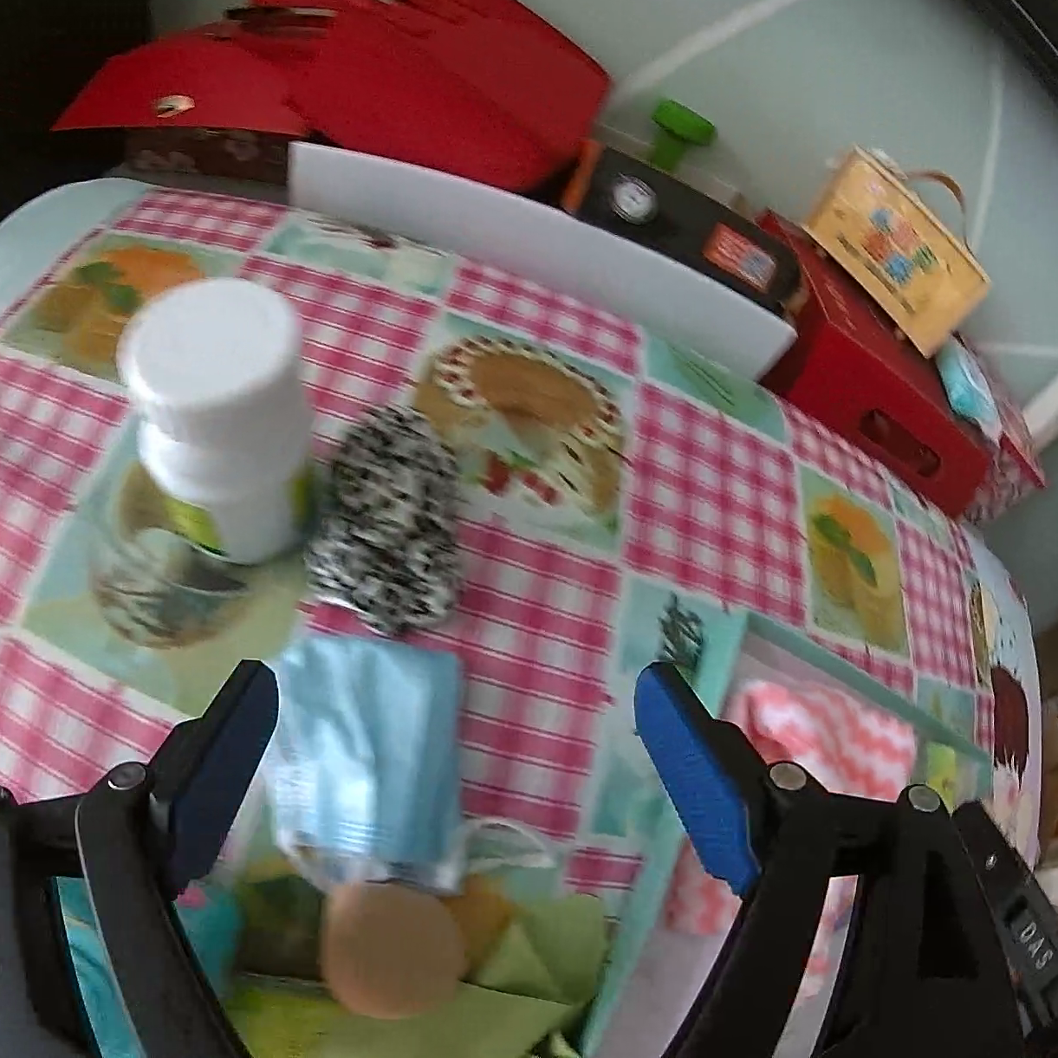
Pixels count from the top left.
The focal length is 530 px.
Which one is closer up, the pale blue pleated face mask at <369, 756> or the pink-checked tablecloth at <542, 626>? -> the pale blue pleated face mask
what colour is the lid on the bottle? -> the bottle's lid is white.
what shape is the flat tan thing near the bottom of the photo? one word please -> round
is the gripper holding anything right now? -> no, its jaws are open and there's nothing gripped between them.
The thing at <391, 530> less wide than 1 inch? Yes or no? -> no
